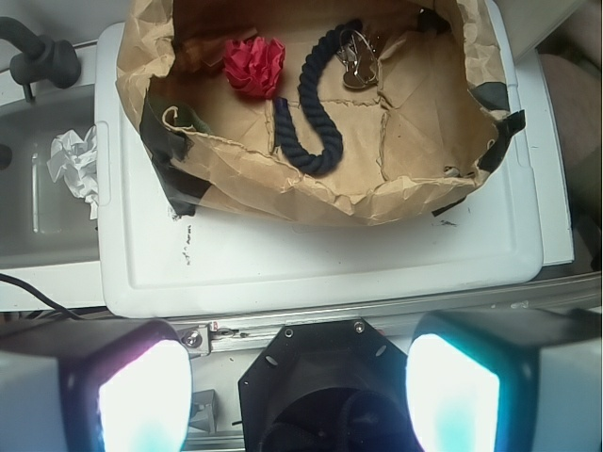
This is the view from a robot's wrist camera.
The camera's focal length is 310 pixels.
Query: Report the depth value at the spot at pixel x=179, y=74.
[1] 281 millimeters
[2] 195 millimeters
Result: 1
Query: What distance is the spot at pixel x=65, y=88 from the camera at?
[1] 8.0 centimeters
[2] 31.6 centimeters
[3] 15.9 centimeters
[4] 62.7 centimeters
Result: 2
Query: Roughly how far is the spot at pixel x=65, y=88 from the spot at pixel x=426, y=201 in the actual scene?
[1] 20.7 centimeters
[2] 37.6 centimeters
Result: 2
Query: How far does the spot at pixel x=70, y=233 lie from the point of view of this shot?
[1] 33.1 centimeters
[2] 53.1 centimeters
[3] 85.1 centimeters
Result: 1
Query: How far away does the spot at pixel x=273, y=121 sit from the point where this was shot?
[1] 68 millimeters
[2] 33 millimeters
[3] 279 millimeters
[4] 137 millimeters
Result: 3
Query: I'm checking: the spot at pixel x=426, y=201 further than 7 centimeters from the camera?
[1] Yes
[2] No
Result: 1
